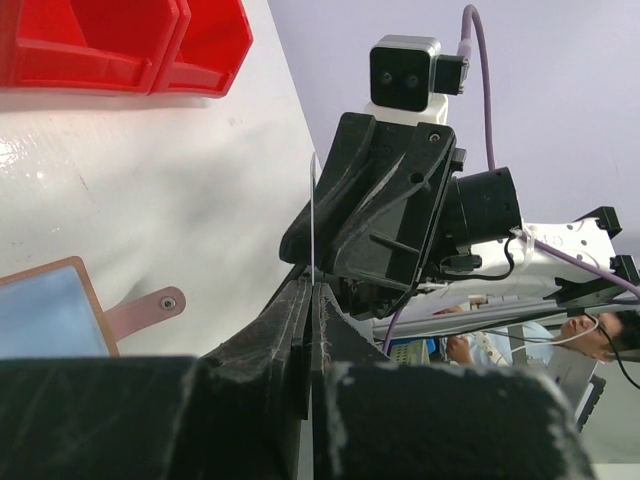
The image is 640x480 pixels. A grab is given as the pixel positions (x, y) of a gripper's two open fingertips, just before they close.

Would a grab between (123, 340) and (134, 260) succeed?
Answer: No

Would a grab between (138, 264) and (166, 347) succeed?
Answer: Yes

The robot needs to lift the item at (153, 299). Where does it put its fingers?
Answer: [[133, 269], [164, 346]]

